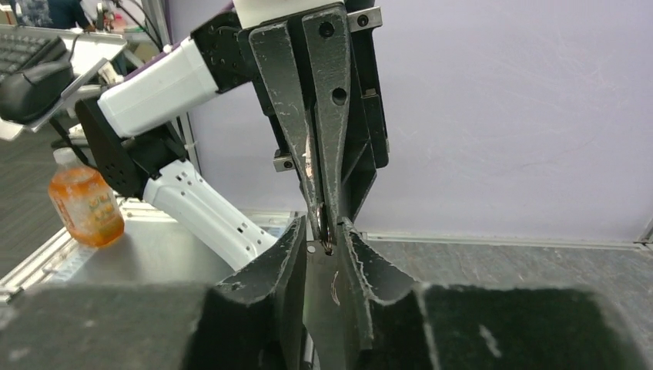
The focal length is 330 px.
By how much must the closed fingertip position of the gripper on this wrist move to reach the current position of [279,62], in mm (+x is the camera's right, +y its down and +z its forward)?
(-22, -80, 20)

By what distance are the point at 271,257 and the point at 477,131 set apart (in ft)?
2.110

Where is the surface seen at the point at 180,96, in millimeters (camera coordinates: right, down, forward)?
(-144, -89, 331)

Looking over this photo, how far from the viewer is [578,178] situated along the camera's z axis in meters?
0.680

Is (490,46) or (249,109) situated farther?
(249,109)

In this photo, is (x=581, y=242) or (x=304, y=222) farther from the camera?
(x=581, y=242)

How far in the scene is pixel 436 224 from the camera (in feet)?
2.524

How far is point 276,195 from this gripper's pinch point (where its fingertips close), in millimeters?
625

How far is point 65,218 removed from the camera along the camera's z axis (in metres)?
0.639

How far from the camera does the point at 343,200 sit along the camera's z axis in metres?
0.168

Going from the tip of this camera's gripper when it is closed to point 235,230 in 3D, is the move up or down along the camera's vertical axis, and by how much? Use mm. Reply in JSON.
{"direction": "down", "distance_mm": 40}

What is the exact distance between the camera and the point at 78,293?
0.112ft

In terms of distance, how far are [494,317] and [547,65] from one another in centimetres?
69.4

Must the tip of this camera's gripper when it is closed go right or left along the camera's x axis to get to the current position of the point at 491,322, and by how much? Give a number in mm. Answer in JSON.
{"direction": "right", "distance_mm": 18}

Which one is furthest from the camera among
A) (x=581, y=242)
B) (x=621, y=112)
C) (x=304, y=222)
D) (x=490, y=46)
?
(x=581, y=242)

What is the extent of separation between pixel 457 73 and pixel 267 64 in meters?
0.519

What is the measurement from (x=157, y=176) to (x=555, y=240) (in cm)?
77.3

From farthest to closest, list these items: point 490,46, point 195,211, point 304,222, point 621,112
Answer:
point 621,112 → point 490,46 → point 195,211 → point 304,222

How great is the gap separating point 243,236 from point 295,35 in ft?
1.023

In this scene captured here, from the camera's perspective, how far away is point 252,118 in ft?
2.195

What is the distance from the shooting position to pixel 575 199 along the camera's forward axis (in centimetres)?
70.6

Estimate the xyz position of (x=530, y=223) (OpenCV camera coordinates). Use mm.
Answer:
(463, 83, 746)

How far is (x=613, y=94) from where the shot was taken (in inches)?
23.19

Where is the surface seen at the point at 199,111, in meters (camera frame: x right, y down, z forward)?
(-0.253, -0.151, 0.671)

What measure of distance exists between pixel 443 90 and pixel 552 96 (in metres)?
0.195

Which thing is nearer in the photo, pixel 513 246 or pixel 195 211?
pixel 195 211

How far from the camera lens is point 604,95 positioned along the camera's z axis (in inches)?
23.28
